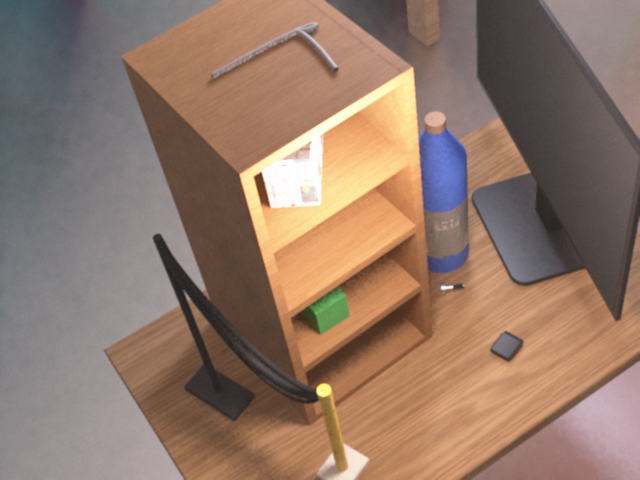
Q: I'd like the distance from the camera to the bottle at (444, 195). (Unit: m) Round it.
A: 1.5 m
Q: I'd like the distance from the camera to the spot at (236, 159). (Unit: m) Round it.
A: 1.1 m
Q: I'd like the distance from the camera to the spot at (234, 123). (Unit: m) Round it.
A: 1.1 m
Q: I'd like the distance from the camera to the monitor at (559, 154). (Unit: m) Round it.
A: 1.5 m
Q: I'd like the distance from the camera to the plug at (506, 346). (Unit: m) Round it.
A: 1.5 m
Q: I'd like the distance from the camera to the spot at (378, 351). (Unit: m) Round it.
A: 1.6 m
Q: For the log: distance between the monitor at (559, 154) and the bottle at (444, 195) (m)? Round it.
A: 0.2 m
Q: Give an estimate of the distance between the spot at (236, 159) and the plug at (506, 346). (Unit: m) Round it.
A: 0.6 m
